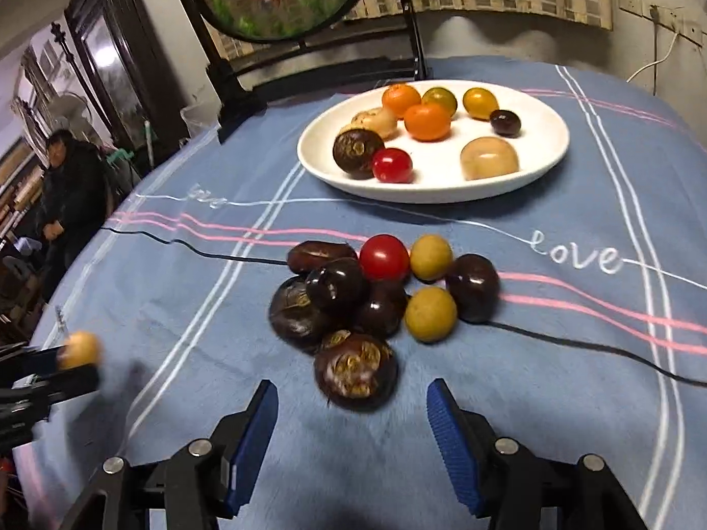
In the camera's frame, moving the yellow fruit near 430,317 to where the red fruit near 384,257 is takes 20 millimetres to the left, 33 millimetres up and 26 millimetres forward.
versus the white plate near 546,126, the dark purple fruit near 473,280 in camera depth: closer
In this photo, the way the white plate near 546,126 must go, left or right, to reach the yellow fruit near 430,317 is left.
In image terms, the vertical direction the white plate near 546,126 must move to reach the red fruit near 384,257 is down.
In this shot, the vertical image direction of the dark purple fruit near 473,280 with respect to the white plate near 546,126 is down.
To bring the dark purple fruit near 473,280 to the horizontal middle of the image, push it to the left.
